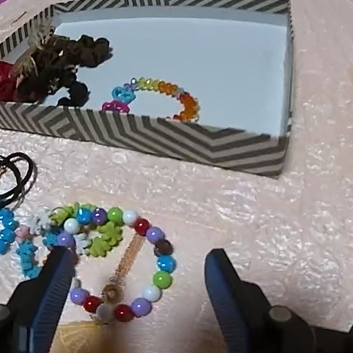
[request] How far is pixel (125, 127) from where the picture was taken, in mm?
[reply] About 195 millimetres.
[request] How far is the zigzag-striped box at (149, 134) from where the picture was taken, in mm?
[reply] About 193 millimetres.
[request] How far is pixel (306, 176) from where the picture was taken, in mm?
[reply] About 188 millimetres.
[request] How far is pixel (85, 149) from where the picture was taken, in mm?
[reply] About 223 millimetres.
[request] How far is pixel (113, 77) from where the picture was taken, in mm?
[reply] About 278 millimetres.
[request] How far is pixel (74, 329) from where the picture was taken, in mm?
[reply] About 142 millimetres.
